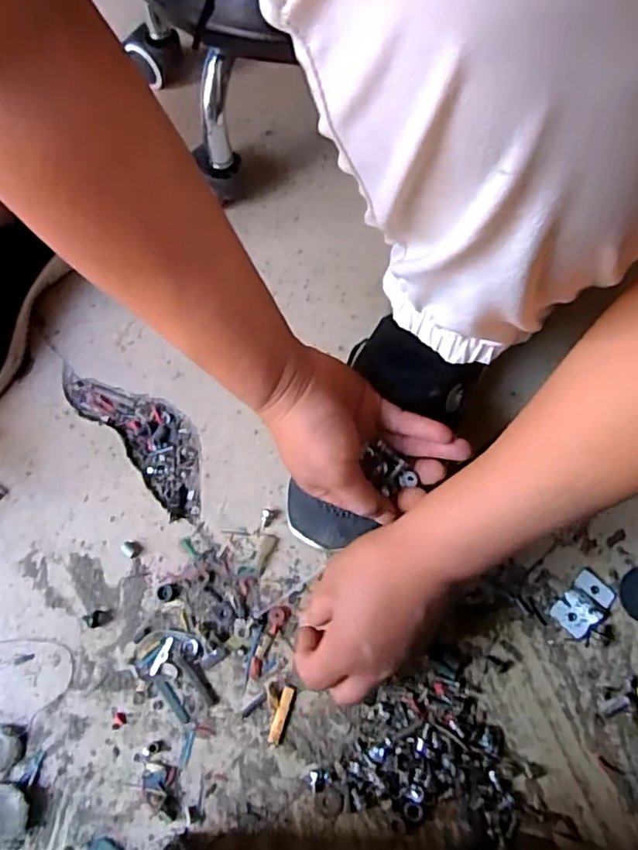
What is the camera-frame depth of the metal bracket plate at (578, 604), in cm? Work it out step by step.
Opposite edges: (604, 582), (564, 630)
Physical span parallel to the image plane: about 4.4 cm
Span in the image = sqrt((604 - 564)^2 + (630 - 582)^2) = 62 px
Focal length: about 600 px
Distance = focal length * physical span / span in the image = 600 * 4.4 / 62 = 42.6 cm
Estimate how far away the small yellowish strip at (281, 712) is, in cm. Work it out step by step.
Opposite edges: (290, 687), (271, 745)
Physical span parallel to the image plane: about 4.2 cm
Span in the image = sqrt((290 - 271)^2 + (745 - 687)^2) = 61 px
Distance = focal length * physical span / span in the image = 600 * 4.2 / 61 = 41.3 cm
